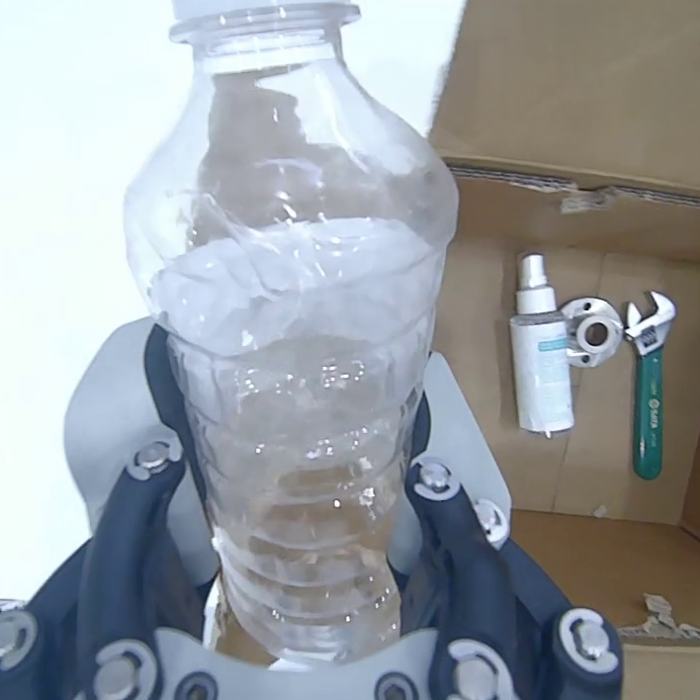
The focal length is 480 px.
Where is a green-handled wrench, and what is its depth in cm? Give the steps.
Pixel: (647, 334)
Opposite edges: (636, 474), (652, 291)
Size in pixels = sqrt((652 - 636)^2 + (474 - 291)^2) = 184 px
Physical size: about 12.8 cm
Depth = focal length * physical size / size in pixels = 480 * 12.8 / 184 = 33.4 cm
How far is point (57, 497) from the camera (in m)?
0.414
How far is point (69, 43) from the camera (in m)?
0.365
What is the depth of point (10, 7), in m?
0.361
